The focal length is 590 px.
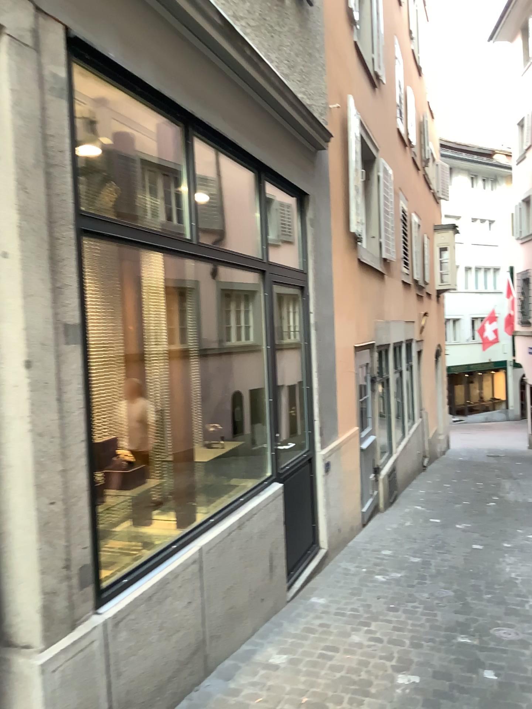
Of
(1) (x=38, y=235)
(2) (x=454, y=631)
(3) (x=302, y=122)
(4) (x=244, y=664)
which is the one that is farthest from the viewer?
(3) (x=302, y=122)

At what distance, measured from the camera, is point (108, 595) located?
94.1 inches

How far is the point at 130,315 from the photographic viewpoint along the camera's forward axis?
3.59 metres

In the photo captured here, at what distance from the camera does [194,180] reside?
10.4 feet

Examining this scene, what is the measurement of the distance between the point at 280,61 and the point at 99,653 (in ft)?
13.2

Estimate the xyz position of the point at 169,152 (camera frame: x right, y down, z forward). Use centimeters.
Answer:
(-51, -103, 304)

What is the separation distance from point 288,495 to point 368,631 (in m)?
1.14

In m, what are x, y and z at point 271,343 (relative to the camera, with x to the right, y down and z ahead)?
(0.03, -0.06, 4.24)

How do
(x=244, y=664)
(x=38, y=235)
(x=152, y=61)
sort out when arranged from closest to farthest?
(x=38, y=235) < (x=152, y=61) < (x=244, y=664)

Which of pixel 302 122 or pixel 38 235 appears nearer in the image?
pixel 38 235

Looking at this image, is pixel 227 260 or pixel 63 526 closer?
pixel 63 526

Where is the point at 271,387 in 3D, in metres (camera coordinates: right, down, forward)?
(0.03, 0.25, 4.24)

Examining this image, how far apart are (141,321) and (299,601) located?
2.23m

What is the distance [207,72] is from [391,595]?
3658mm

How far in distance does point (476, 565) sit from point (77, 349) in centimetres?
405

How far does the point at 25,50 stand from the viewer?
2.02 m

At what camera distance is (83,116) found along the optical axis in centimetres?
266

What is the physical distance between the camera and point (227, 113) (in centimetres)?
359

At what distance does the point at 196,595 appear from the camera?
9.75ft

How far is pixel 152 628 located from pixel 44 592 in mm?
715

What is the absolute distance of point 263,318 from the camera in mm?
4191

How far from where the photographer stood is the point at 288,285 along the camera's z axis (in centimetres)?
441

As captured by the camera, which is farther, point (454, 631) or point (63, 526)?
point (454, 631)
